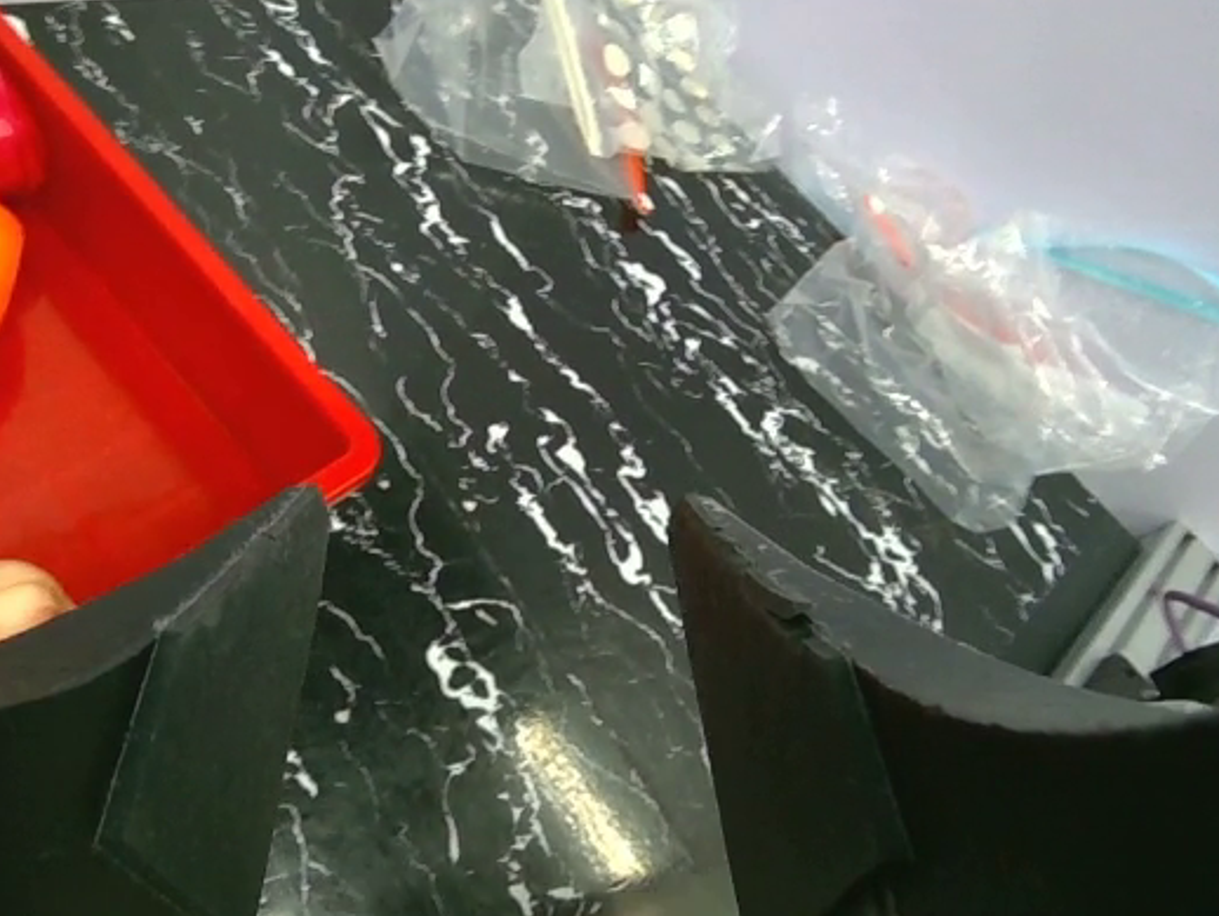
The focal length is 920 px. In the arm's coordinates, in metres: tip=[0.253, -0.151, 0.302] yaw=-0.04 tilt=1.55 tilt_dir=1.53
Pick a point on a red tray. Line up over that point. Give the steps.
Red tray: pixel (147, 406)
Where the gripper would land: (231, 876)
Error right in the picture ≈ -0.083 m
Error up in the picture ≈ 0.206 m
Picture right, in the arm's axes = (cos(yaw), sin(yaw)) = (cos(-0.04), sin(-0.04)) = (0.999, -0.040)
Picture up, in the arm's axes = (-sin(yaw), cos(yaw)) = (0.040, 0.999)
Move = error right * picture right + error up * picture up = -0.083 * (0.999, -0.040) + 0.206 * (0.040, 0.999) = (-0.075, 0.209) m
New position = tip + move = (0.253, -0.151) + (-0.075, 0.209) = (0.178, 0.058) m
Length of the move = sqrt((-0.075)^2 + 0.209^2) = 0.222 m
Already lined up (within 0.02 m)? 0.222 >= 0.02, so no
